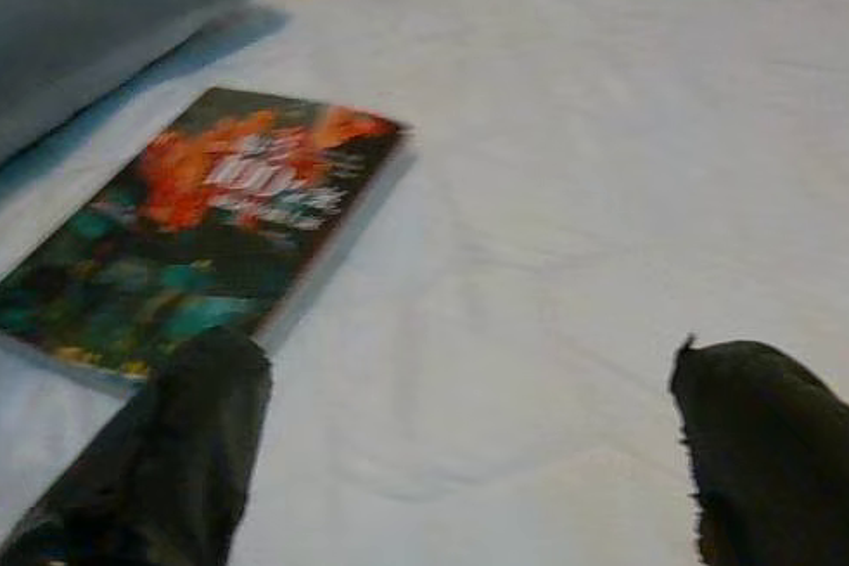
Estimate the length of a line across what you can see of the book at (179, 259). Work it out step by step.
Actual span ≈ 20.7 cm
Opposite edges: (66, 365), (343, 108)
Span in pixels = √((343 - 66)² + (365 - 108)²) = 378 px
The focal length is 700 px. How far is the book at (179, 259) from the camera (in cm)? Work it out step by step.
Distance = focal length · actual span / span in pixels = 700 · 20.7 / 378 = 38.3 cm
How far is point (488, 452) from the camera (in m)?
0.29
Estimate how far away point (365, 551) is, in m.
0.27
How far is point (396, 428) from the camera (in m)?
0.30
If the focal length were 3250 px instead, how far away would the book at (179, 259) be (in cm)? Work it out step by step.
Distance = focal length · actual span / span in pixels = 3250 · 20.7 / 378 = 178.0 cm
